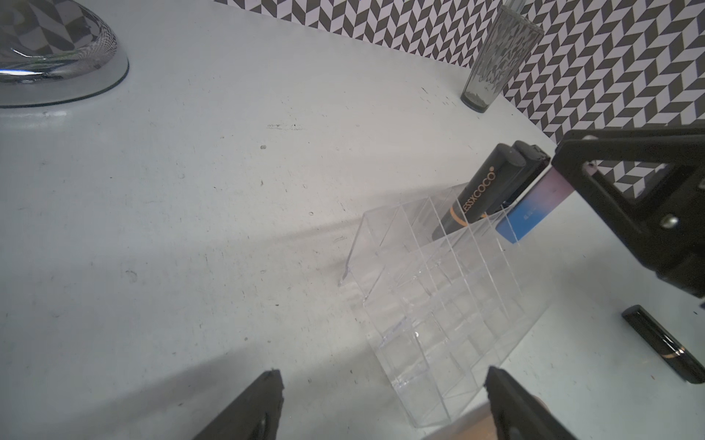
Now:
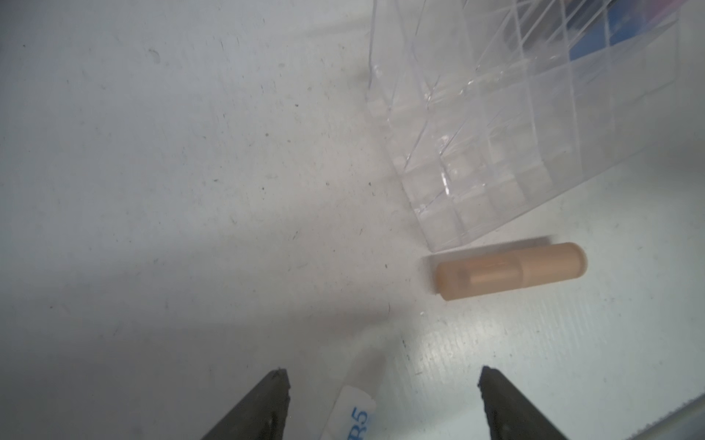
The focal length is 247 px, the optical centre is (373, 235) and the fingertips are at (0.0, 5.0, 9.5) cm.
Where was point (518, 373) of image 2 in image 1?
out of view
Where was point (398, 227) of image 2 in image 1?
[378, 405]
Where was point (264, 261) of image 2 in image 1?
out of view
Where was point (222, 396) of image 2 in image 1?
out of view
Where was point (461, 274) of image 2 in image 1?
out of view
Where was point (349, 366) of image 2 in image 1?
out of view
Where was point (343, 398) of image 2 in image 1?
out of view
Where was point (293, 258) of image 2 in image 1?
out of view
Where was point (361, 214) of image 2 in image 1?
[346, 409]
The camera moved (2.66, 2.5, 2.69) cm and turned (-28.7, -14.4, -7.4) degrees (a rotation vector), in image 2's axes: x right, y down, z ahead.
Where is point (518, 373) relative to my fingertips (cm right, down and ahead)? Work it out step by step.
Same point in image 1: out of view, so can't triangulate
Estimated depth ≈ 14.7 cm
Right of the camera ≈ 8.6 cm
Down from the camera ≈ 7.6 cm
Offset = (right, down, depth) − fingertips = (8.6, 7.6, 14.7) − (0.0, 5.0, 9.5) = (8.6, 2.6, 5.2) cm
Between the fingers? no
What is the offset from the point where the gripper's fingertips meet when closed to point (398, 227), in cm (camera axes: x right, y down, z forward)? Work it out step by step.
Same point in image 1: (378, 405)
Lens distortion: small, but non-square pixels can throw off triangulation
Estimated depth ≈ 15.0 cm
Right of the camera = (x − centre x) × depth / focal length = (398 − 373) × 15.0 / 247 = 1.5 cm
Down from the camera = (y − centre y) × depth / focal length = (227 − 235) × 15.0 / 247 = -0.5 cm
Offset = (right, down, depth) − fingertips = (1.5, -0.5, 15.0) − (0.0, 5.0, 9.5) = (1.5, -5.5, 5.5) cm
Between the fingers? no
